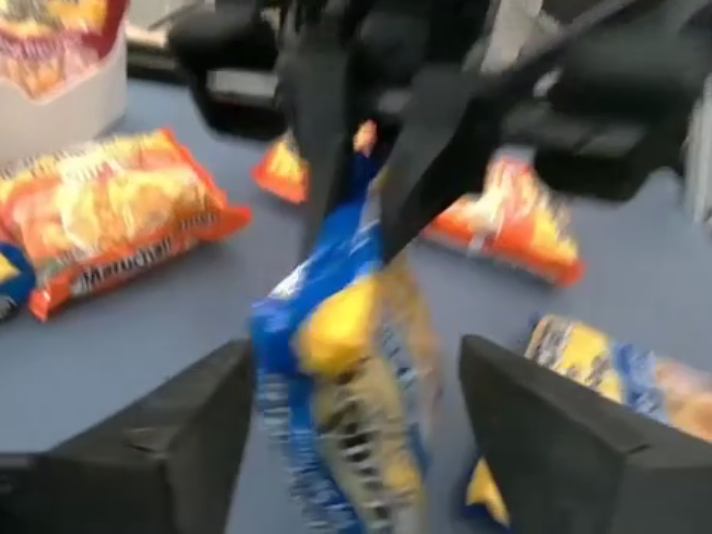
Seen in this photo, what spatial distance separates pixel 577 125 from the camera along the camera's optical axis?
0.555ft

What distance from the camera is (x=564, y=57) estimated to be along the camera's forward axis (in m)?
0.15

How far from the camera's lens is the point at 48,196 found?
0.796 ft

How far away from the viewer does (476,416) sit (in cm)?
9.9

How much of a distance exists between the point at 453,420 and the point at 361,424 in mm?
134

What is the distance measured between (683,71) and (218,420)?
0.16 metres

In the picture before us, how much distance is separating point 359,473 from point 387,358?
0.03m

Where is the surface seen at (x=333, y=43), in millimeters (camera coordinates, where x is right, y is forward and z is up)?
(-9, 176, 82)

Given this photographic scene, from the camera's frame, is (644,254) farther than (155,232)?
Yes

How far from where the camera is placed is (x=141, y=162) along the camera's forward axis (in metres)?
0.28

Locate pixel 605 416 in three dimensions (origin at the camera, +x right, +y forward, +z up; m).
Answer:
(0.035, 0.071, -0.021)

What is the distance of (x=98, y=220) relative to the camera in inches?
9.55

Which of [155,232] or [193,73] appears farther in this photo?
[155,232]

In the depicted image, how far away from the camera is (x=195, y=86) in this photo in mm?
203

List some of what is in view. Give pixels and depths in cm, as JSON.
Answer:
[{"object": "packet", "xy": [341, 370], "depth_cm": 10.9}]

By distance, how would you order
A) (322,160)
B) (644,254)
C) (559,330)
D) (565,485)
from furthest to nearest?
(644,254) > (559,330) > (322,160) > (565,485)

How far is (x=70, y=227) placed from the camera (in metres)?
0.23

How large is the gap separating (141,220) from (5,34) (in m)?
0.24
